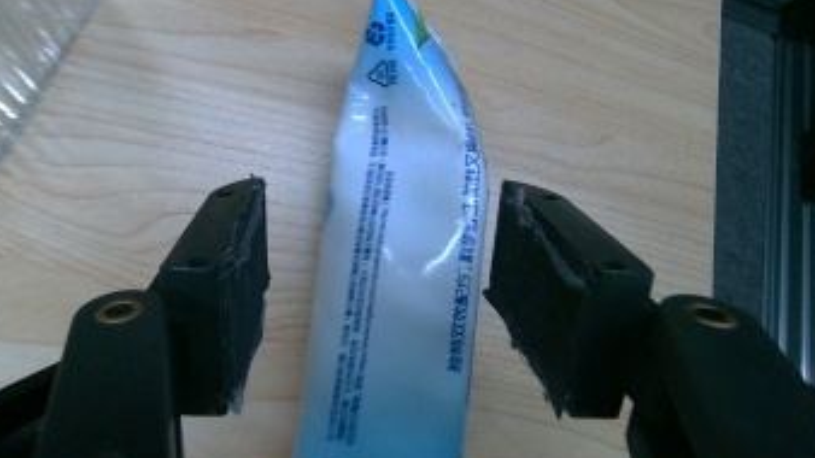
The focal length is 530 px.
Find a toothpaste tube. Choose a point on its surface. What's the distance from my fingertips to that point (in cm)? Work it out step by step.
Where the fingertips would meet: at (380, 232), depth ≈ 11.2 cm
Toothpaste tube: at (384, 406), depth ≈ 11.3 cm
Forward = object depth − fingertip depth = 11.3 − 11.2 = 0.1 cm
Right of the fingertips ≈ 0.1 cm
Down from the fingertips ≈ 3.8 cm
Straight-line distance = √(forward² + right² + down²) = √(0.1² + 0.1² + 3.8²) = 3.8 cm
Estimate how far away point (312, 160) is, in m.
0.166
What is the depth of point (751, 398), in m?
0.055
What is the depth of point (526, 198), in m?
0.094
